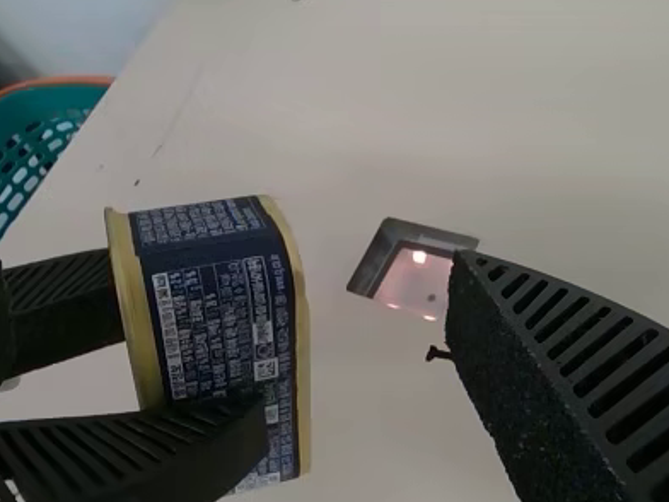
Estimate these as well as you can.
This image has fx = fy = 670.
Looking from the camera, how much further away is pixel (x=340, y=381) than the can @ (x=226, y=333), in mm? A rough figure will do.
It's 180 millimetres farther away.
Does the camera see pixel (x=439, y=344) from a shorter distance than pixel (x=395, y=98)? (Y/N)
Y
Say which is more distant from the camera: pixel (x=181, y=214) or pixel (x=58, y=99).
Pixel (x=58, y=99).
Is pixel (x=195, y=36) nearer than 900 millimetres to the camera or not? (Y/N)
Y
Distance, the can @ (x=226, y=333) to pixel (x=195, y=36), in mm? A rough figure will do.
I get 487 millimetres.
Quick check: how far is pixel (x=615, y=45) from pixel (x=340, y=381), in mm? A rough figure will do.
Estimated: 242 millimetres.
How far does the camera sit from pixel (x=615, y=45), in mm? A rough figure will do.
Maybe 392 millimetres.
Estimate the real-world distance between pixel (x=395, y=98) and pixel (x=58, y=99). In mm, please. A rough figure will do.
roughly 551 millimetres
